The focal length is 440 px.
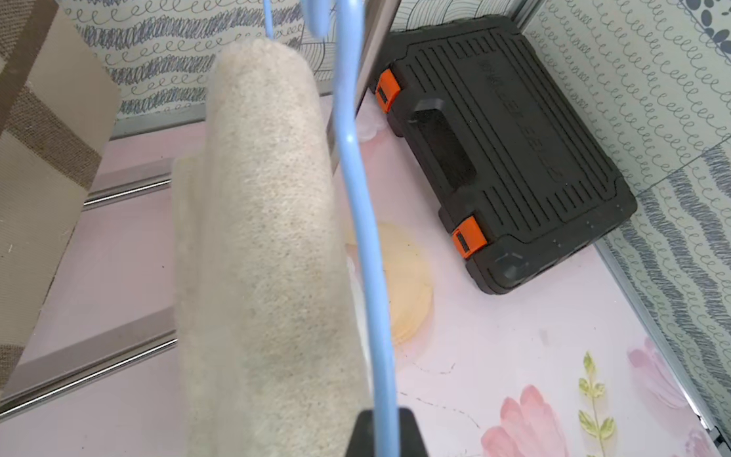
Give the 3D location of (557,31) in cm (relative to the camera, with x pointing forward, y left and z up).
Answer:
(69.0, -31.9, 30.6)

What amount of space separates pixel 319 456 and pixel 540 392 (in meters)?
0.480

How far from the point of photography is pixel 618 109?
636mm

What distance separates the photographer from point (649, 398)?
593mm

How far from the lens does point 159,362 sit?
46.4 centimetres

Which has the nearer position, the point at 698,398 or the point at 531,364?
the point at 531,364

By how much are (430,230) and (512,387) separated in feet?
0.678

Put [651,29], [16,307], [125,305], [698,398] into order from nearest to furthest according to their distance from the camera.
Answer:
[16,307]
[125,305]
[651,29]
[698,398]

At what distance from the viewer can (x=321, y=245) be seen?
0.174 meters

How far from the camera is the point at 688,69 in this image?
535 millimetres

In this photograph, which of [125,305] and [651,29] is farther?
[651,29]

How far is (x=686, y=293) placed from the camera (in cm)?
63.7

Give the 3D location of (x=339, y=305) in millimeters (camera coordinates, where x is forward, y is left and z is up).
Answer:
(171, 9, -26)

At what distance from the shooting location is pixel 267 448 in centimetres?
15.6

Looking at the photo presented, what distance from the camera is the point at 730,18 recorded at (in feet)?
1.566

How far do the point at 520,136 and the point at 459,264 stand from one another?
0.629 ft

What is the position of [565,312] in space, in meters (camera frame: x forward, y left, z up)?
(0.608, -0.276, -0.106)

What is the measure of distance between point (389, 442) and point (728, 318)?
71.7 cm

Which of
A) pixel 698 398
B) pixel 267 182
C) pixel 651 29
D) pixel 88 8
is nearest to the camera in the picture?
pixel 267 182

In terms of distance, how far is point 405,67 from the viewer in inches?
23.55

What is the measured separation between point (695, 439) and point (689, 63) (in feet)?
1.513

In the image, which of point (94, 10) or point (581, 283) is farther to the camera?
point (581, 283)
